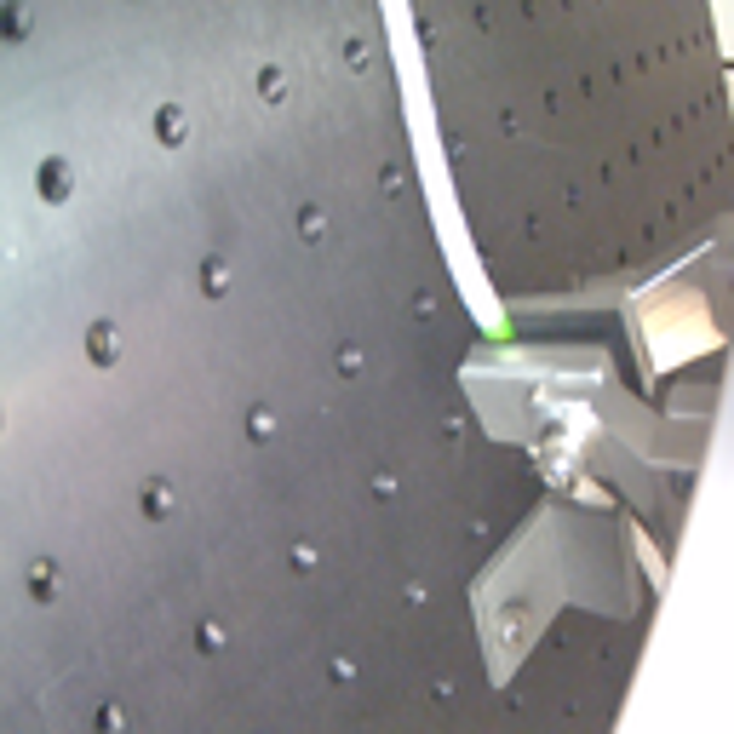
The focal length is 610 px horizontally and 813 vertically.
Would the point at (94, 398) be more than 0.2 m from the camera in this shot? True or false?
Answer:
false
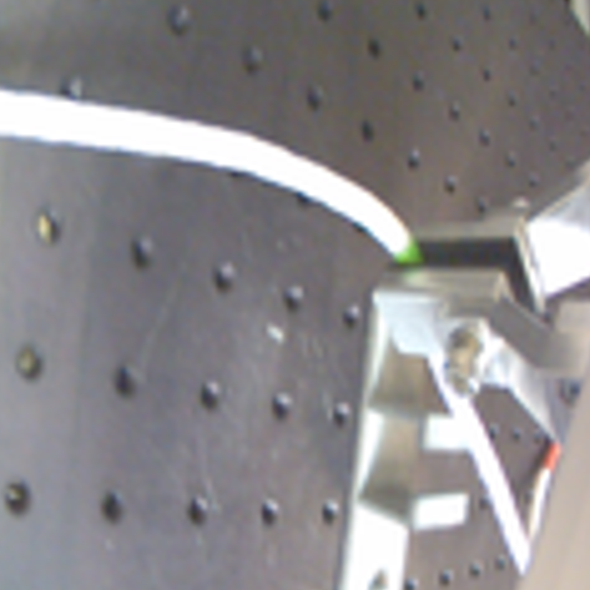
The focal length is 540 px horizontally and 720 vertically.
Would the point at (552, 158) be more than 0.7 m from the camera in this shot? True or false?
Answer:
false
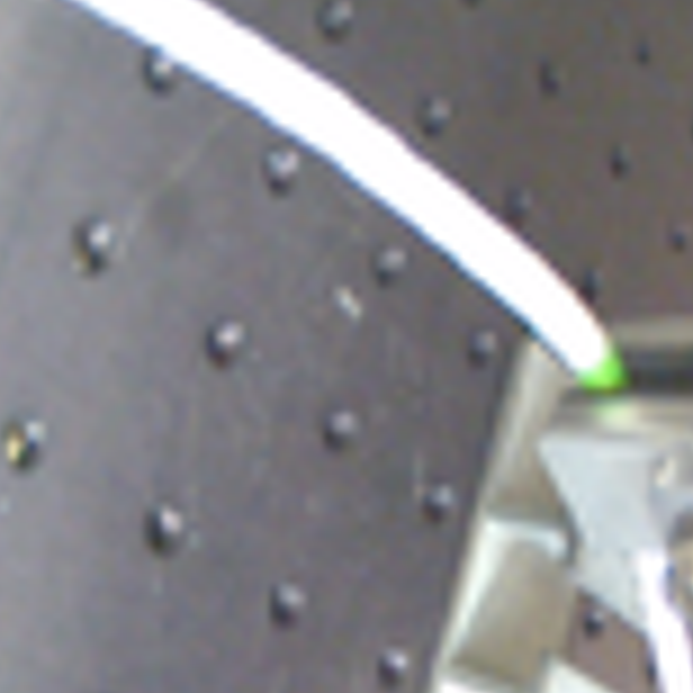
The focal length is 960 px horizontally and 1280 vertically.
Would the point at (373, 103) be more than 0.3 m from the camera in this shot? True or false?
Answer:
false
